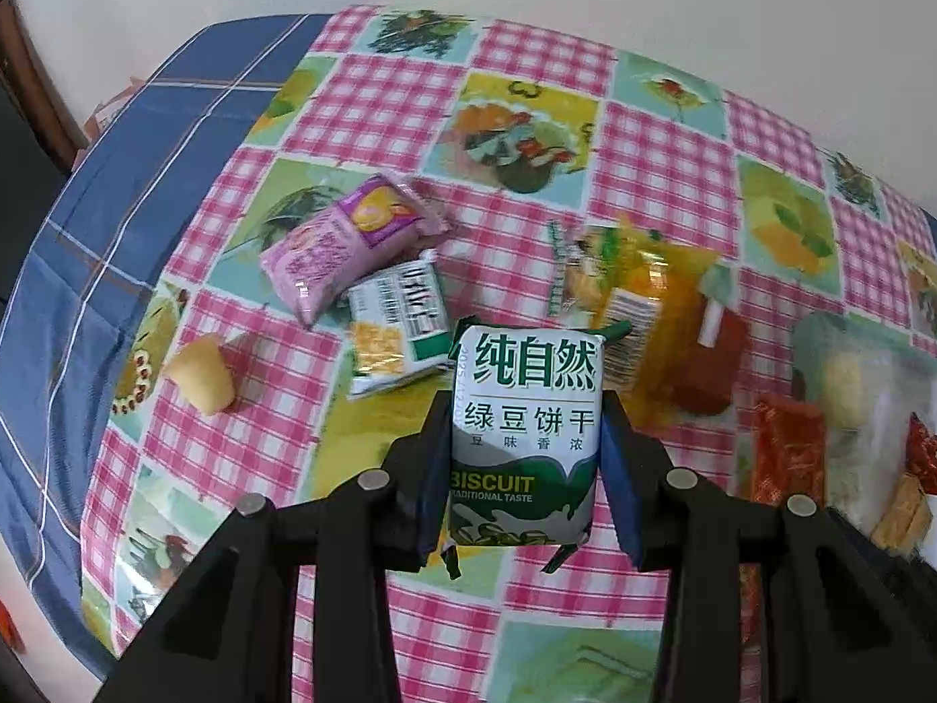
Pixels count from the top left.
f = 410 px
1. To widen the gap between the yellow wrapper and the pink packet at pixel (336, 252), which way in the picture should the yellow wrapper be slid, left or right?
right
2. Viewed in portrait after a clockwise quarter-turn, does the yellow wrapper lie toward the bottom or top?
bottom
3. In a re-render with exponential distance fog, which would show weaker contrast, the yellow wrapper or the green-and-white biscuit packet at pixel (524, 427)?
the yellow wrapper
